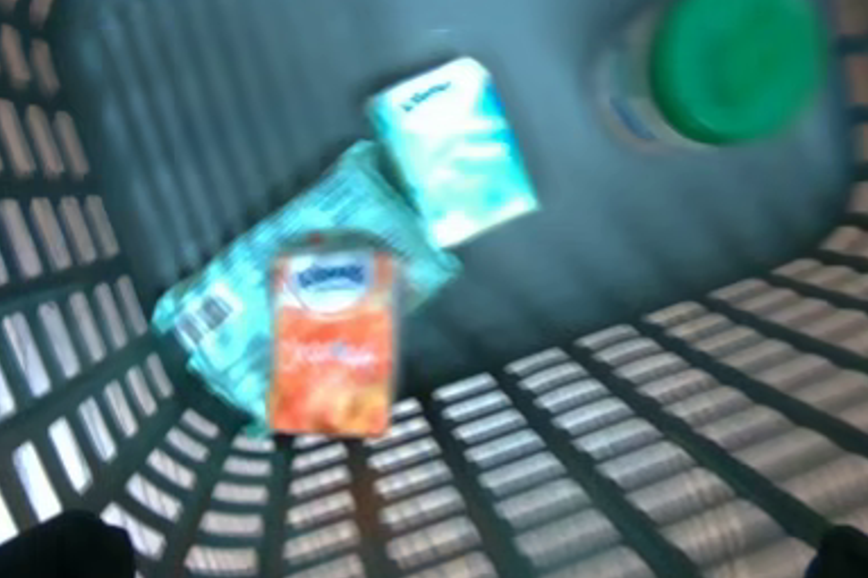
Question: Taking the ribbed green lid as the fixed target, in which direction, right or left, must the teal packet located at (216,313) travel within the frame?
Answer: Right

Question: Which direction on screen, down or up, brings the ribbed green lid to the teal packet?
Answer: Down

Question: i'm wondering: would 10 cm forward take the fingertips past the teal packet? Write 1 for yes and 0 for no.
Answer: 0

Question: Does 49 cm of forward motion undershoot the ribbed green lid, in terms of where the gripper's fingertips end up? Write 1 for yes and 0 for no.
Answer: 0

